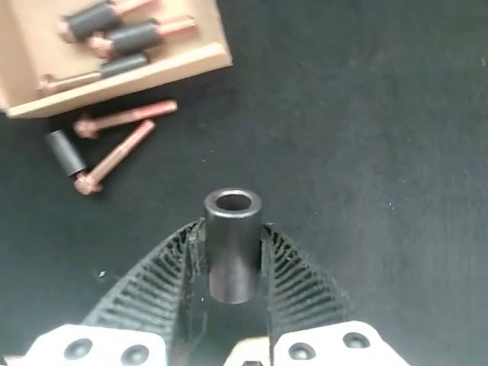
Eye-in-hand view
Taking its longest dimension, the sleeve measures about 4 centimeters.
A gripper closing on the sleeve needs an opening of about 2 centimeters.
